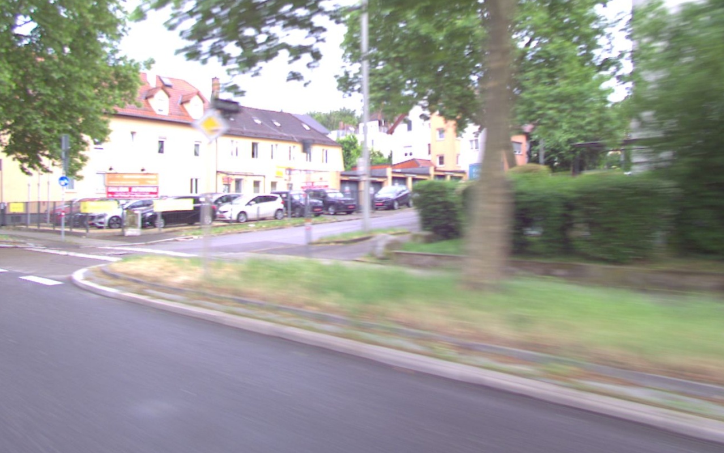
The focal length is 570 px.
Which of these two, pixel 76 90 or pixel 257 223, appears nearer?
pixel 76 90

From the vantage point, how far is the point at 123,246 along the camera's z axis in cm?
2199

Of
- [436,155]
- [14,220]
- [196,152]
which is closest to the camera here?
[14,220]

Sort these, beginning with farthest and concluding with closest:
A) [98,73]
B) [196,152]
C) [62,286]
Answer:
[196,152]
[98,73]
[62,286]

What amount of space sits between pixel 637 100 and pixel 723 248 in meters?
3.08

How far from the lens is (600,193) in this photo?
34.5 feet

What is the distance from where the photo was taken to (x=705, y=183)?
990 centimetres

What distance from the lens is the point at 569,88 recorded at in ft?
69.3

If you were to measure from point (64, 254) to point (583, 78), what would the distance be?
20.2 meters

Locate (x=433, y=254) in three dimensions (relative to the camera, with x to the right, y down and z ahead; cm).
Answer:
(167, 62, 1327)

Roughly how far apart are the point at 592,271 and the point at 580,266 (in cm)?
24

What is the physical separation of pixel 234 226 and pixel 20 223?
12.7 meters

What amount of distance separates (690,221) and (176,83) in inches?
1869

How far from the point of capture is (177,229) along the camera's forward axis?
28542 millimetres

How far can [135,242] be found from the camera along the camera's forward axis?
23169 millimetres

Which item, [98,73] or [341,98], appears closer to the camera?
[98,73]

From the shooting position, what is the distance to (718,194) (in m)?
10.1

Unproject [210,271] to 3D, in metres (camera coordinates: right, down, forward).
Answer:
(-2.64, 0.75, 9.89)

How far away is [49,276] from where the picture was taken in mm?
11435

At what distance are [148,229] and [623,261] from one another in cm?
2382

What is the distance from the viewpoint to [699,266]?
9956mm

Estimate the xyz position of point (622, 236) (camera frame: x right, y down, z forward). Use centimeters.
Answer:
(479, 17, 1048)

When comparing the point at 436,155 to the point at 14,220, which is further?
the point at 436,155
